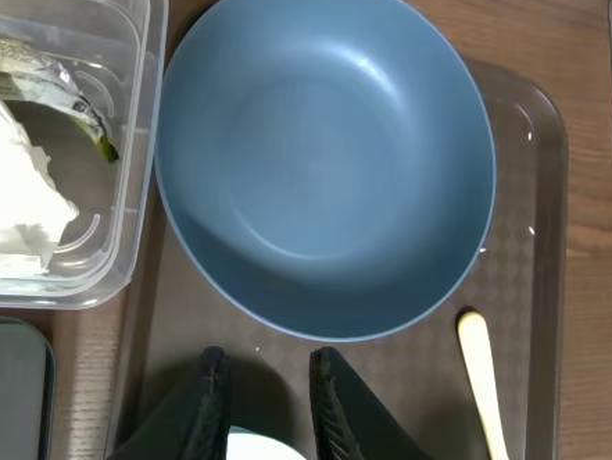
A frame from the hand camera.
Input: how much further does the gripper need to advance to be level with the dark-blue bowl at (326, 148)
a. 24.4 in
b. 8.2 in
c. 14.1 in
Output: b
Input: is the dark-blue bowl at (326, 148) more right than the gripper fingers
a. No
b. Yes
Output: b
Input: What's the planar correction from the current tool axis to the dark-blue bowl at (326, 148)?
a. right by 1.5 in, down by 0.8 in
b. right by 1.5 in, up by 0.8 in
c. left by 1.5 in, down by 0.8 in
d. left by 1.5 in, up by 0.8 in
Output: a
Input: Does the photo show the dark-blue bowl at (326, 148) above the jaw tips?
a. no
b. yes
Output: b
